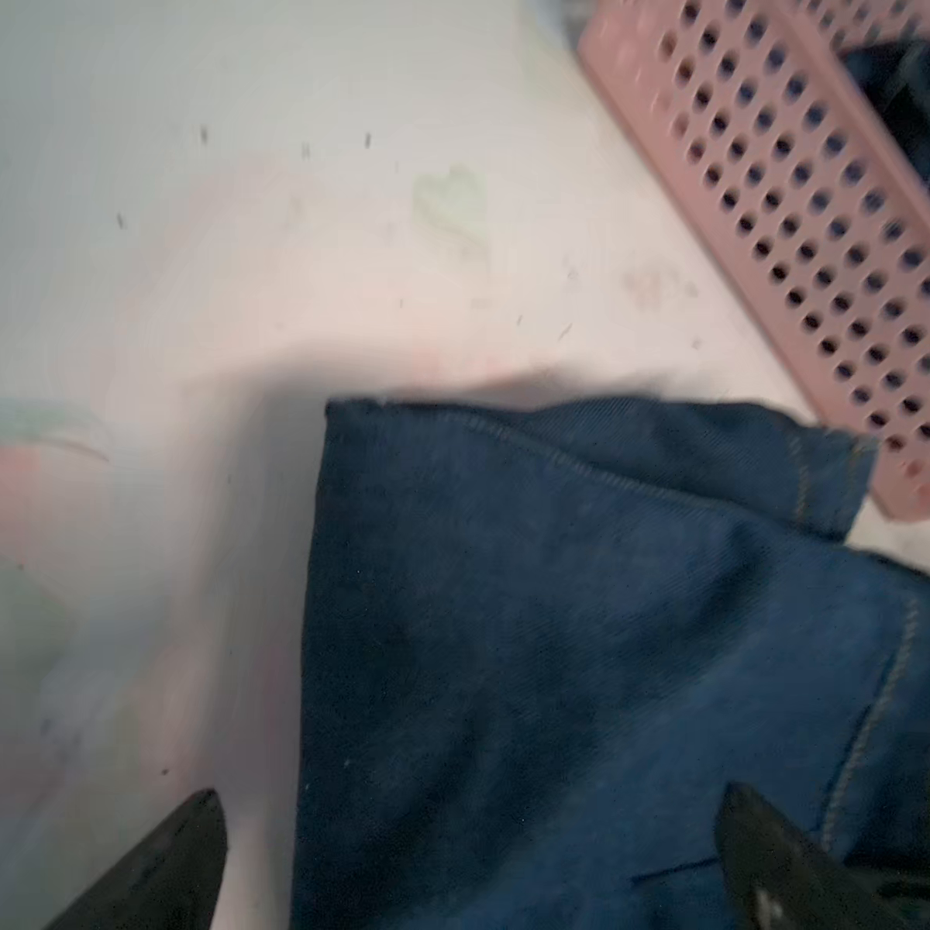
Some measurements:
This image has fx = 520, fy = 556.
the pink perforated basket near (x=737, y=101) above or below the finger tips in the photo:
above
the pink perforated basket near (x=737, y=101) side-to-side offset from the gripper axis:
right by 5 inches
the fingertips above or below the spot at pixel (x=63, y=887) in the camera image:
above
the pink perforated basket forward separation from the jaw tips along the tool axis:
10 inches
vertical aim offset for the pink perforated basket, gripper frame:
up by 5 inches
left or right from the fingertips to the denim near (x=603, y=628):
right
